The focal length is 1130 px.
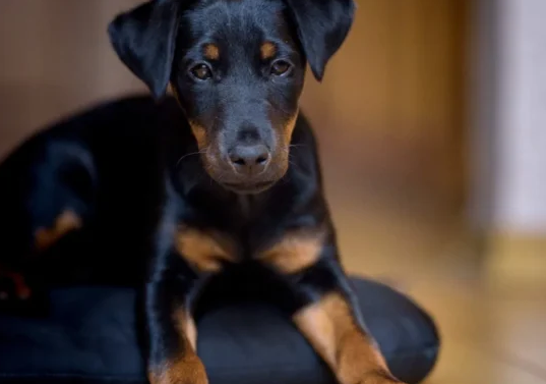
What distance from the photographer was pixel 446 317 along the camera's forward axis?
11.9 ft

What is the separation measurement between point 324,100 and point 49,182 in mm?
3099

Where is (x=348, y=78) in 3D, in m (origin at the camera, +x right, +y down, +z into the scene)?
(0.39, -0.58, 5.78)

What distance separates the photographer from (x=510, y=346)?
312 cm

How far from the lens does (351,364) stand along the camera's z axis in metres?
2.22

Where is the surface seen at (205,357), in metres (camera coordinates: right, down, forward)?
(-0.14, 0.34, 2.32)

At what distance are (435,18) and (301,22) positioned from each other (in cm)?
319

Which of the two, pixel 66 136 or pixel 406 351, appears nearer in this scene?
pixel 406 351

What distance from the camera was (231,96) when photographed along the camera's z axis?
221 centimetres

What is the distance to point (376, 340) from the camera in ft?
8.03

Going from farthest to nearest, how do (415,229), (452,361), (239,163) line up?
(415,229) → (452,361) → (239,163)

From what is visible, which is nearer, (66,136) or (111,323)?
(111,323)

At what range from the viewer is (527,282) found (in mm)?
4425

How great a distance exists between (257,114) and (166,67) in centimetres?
23

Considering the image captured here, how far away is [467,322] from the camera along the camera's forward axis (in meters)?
3.53

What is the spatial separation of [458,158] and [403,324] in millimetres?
2922

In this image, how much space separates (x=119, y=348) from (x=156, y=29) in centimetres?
66

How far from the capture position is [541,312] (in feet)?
12.3

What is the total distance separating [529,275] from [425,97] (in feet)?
4.16

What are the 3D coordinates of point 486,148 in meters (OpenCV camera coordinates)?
(0.90, -0.19, 4.80)

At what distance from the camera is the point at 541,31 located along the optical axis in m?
4.60

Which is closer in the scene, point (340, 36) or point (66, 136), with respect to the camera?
point (340, 36)

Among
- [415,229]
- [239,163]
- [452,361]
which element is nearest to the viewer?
[239,163]
